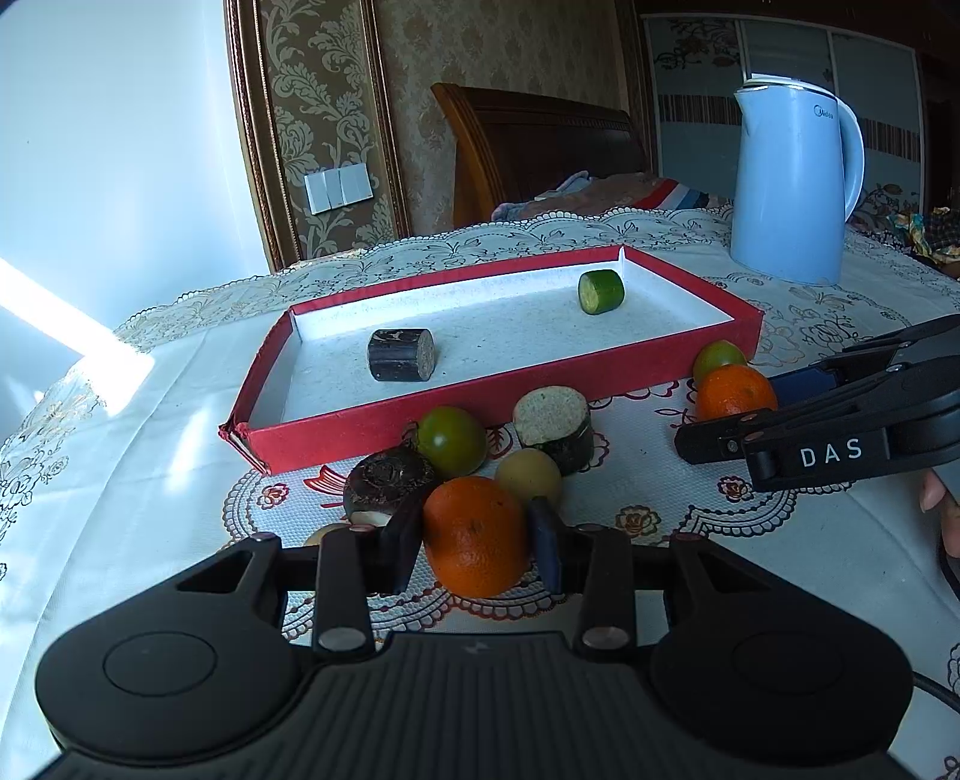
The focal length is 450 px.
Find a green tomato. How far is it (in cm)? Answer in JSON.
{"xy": [452, 440], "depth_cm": 19.4}
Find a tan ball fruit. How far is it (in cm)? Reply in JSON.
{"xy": [528, 474], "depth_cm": 17.6}
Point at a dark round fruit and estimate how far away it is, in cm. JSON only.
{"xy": [387, 477], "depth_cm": 18.2}
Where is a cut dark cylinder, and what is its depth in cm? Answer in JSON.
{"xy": [555, 423], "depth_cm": 19.0}
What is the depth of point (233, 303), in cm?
53.2
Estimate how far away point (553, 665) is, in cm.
5.4
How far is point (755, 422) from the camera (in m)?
0.14
